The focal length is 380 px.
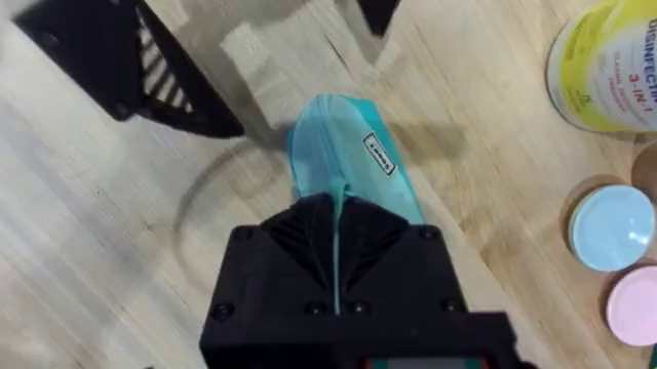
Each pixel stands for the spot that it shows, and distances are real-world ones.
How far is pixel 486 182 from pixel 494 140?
3.7 centimetres

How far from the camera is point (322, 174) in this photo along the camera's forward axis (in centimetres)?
21.7

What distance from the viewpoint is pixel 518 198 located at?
1.103 ft

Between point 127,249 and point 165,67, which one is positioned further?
point 127,249

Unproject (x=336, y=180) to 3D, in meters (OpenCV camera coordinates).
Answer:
(0.002, 0.001, 0.207)

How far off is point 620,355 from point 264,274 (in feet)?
1.334

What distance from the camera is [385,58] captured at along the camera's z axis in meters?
0.309

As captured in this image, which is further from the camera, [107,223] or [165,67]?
[107,223]

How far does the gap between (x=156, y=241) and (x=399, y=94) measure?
0.237m

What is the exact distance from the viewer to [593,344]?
0.364m

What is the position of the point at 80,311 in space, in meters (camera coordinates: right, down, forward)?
(-0.213, 0.111, 0.316)

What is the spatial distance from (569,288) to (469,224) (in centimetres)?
12.0

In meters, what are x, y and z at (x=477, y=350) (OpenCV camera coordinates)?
(0.038, 0.045, 0.099)

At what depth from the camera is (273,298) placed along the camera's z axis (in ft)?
0.426

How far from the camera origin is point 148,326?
0.323m

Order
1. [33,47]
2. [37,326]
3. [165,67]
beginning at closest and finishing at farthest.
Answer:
[165,67] → [33,47] → [37,326]

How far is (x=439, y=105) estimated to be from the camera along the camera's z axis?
1.043 feet

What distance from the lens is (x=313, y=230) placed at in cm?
17.0

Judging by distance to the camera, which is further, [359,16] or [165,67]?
[359,16]

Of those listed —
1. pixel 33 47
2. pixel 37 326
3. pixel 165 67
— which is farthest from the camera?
pixel 37 326

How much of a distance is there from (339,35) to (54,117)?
232 mm

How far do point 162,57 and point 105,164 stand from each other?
169 millimetres

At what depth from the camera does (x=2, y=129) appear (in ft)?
0.951
